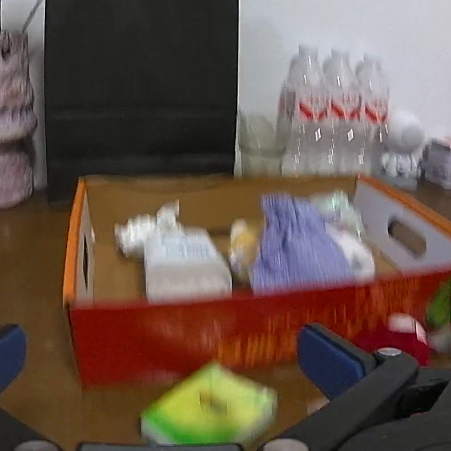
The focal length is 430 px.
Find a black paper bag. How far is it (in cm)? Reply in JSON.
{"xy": [140, 47], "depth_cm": 51.2}
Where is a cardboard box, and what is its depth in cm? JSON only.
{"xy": [105, 346], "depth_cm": 24.4}
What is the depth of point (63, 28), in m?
0.490
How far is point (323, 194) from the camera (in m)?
0.475
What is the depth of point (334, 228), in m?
0.372
